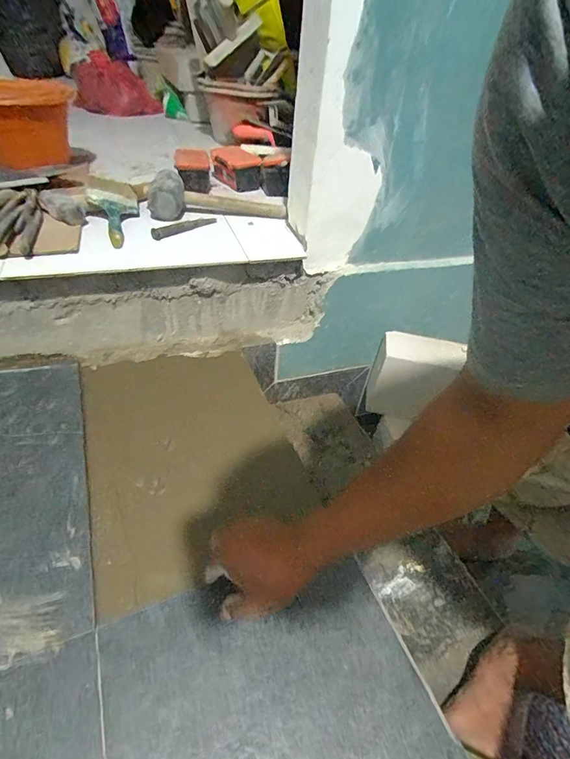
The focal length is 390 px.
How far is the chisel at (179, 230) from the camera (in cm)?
79.3
